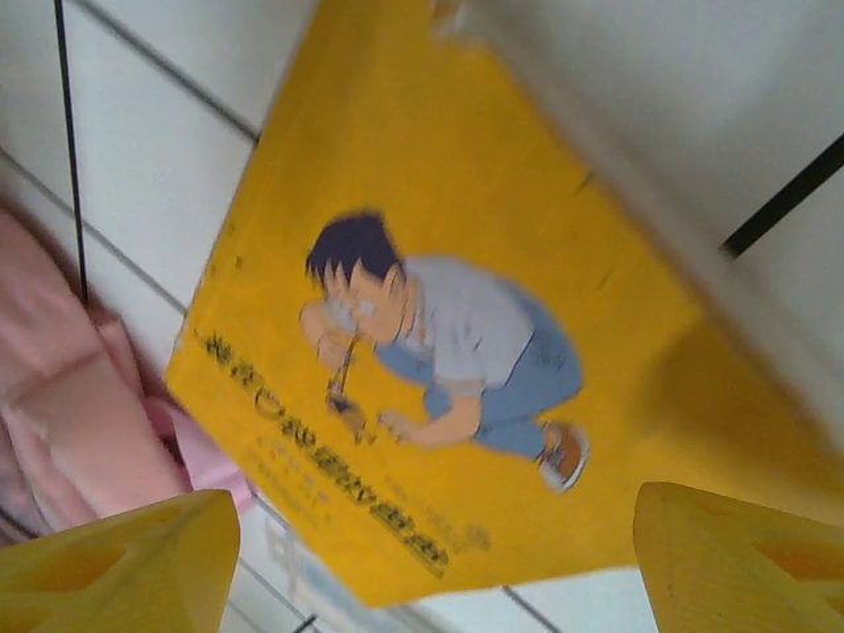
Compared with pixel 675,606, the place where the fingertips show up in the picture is higher.
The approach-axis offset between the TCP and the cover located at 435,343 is 5.5 cm.
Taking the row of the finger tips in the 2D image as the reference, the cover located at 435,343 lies above it.
